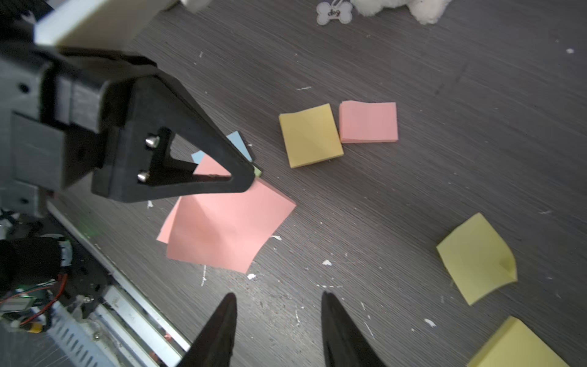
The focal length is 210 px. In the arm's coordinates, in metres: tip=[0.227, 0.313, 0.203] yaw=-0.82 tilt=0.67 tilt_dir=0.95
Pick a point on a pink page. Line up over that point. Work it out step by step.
Pink page: at (367, 121)
Going straight down, the gripper lands at: (305, 254)
Gap right in the picture ≈ 0.089 m
Gap up in the picture ≈ 0.166 m
Picture right, in the arm's axes = (cos(yaw), sin(yaw)) = (cos(-0.82), sin(-0.82)) = (0.682, -0.731)
Picture up, in the arm's axes = (-sin(yaw), cos(yaw)) = (0.731, 0.682)
Move = gap right × picture right + gap up × picture up = 0.089 × (0.682, -0.731) + 0.166 × (0.731, 0.682) = (0.182, 0.048) m
Target = tip + move = (0.227, 0.313) + (0.182, 0.048) = (0.409, 0.361) m
Length of the move = √(0.182² + 0.048²) = 0.188 m
Lined up before the move (within 0.02 m)? 0.188 ≥ 0.02, so no
